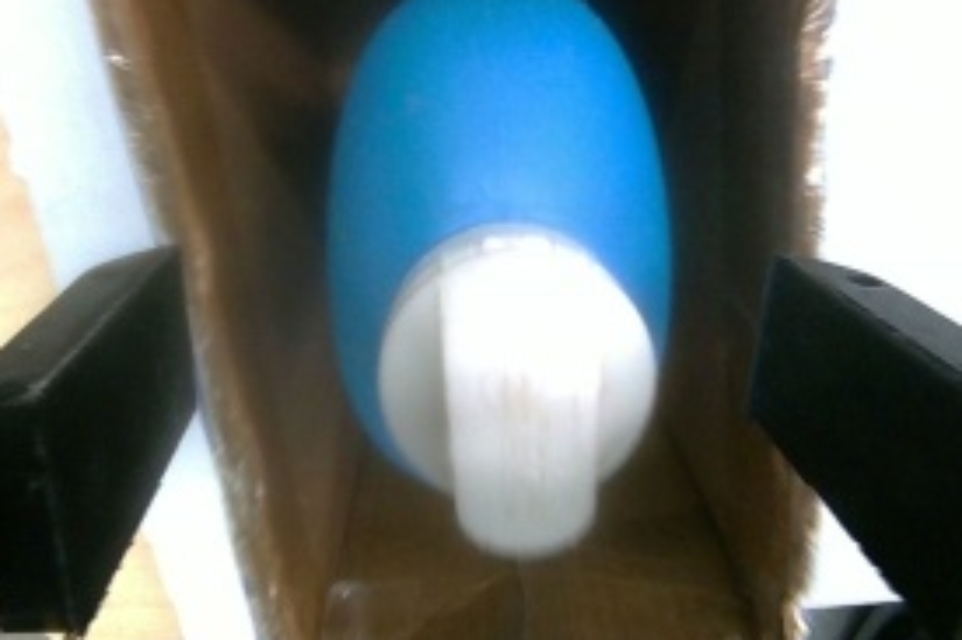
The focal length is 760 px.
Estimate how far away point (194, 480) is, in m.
0.327
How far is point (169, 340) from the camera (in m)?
0.095
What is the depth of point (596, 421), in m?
0.068
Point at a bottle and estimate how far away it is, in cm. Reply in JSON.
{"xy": [501, 253], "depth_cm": 6.8}
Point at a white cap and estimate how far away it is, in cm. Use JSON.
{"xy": [515, 347], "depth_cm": 6.7}
